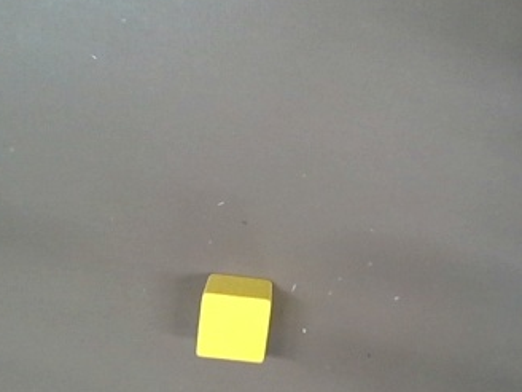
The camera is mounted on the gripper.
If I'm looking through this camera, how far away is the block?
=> 17.4 in
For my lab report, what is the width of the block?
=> 2.1 in
